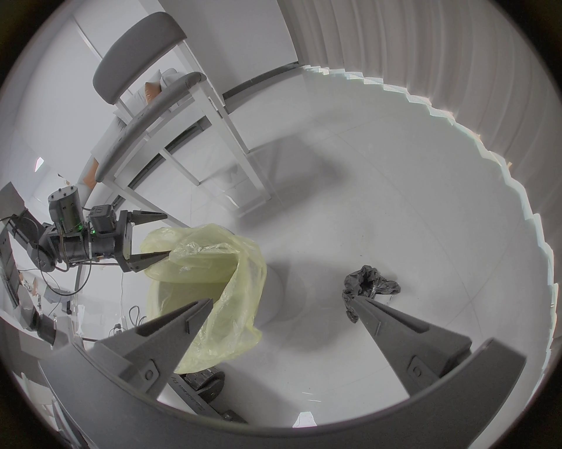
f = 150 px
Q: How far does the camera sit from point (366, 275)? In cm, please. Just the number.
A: 21.1
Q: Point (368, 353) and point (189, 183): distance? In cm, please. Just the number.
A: 111.3
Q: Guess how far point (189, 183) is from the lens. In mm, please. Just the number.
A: 833
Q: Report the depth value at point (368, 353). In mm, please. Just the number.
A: 262
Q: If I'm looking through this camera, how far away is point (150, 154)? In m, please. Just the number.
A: 0.274
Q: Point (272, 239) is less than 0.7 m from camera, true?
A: yes
